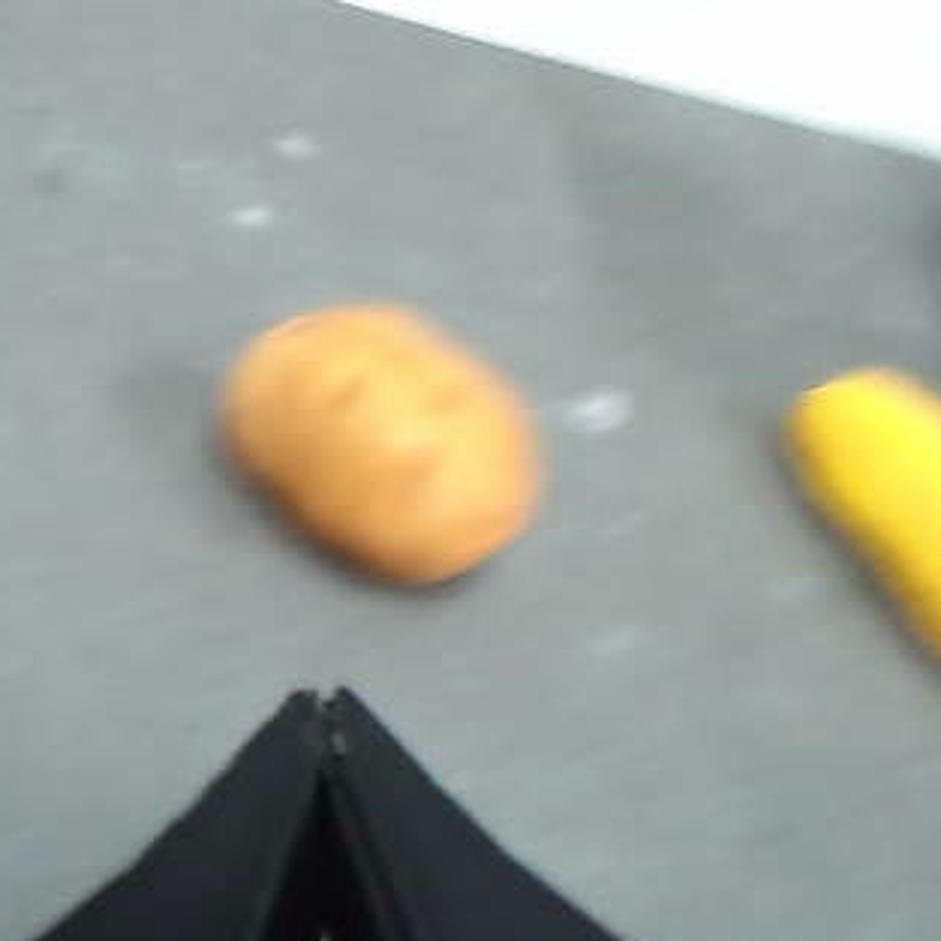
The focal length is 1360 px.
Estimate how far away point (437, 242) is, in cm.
54.2
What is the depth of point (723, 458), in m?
0.47
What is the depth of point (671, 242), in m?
0.60
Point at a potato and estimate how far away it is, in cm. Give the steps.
Location: (386, 443)
Endpoints: (254, 343), (516, 539)
Apparent span = sqrt((516 - 254)**2 + (539 - 343)**2) = 327 px
Physical span ~ 8.9 cm
Distance from the camera = focal length * physical span / apparent span = 1360 * 8.9 / 327 = 37.0 cm
